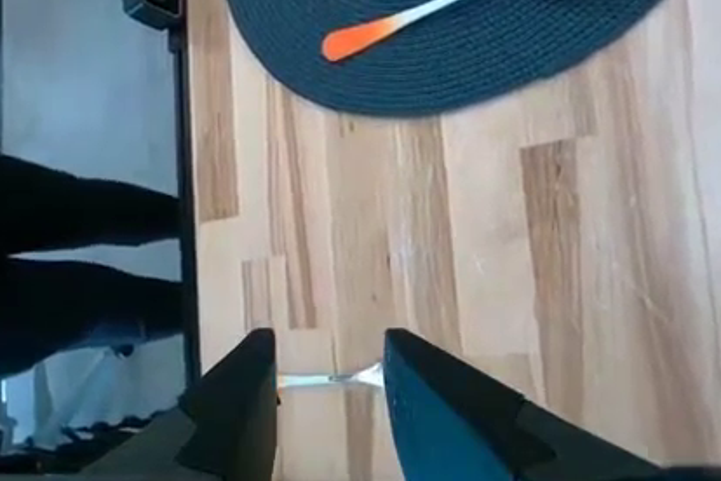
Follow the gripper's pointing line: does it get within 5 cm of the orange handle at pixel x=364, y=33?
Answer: no
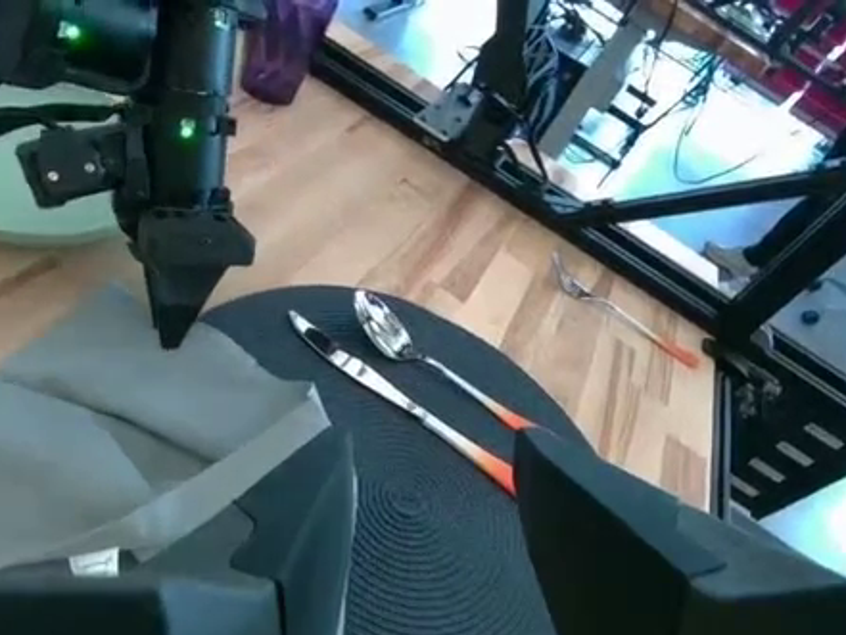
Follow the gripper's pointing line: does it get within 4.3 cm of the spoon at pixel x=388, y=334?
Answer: no
